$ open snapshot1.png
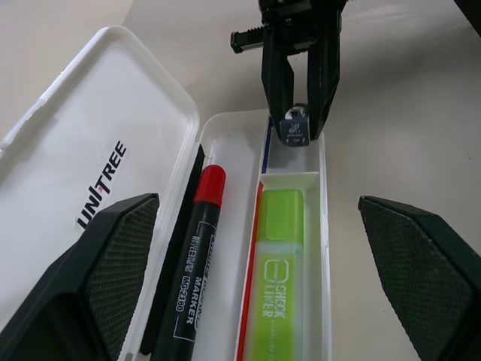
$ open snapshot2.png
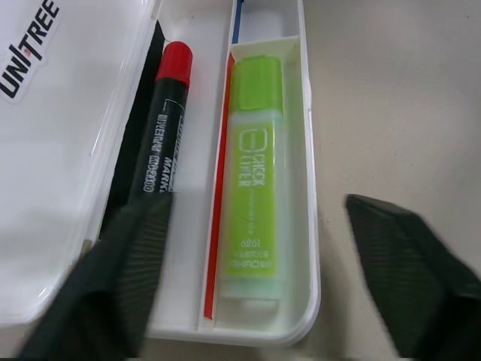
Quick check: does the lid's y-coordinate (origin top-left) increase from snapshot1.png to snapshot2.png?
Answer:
no
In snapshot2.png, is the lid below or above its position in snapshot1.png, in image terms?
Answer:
above
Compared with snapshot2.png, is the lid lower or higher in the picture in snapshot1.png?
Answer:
lower
